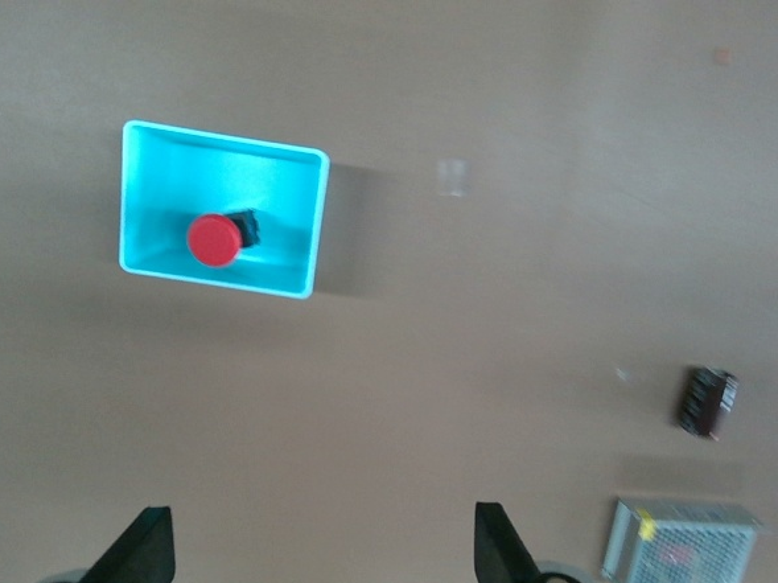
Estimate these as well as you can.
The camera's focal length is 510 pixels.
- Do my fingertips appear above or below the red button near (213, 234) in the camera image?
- In the camera image, the fingertips are below the red button near (213, 234).
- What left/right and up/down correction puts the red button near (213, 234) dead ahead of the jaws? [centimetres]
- Lining the jaws up with the red button near (213, 234) requires a translation of 9.7 centimeters left and 10.8 centimeters up.
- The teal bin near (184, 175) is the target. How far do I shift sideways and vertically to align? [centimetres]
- Lining up the fingers on the teal bin near (184, 175) means moving them 14.1 centimeters left and 16.4 centimeters up.
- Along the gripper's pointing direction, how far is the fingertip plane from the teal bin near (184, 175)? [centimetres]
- For the fingertips to be even with the teal bin near (184, 175), the arm must advance 28.9 centimeters.
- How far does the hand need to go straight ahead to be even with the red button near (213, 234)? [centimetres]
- The gripper's remaining advance to be level with the red button near (213, 234) is 21.9 centimeters.
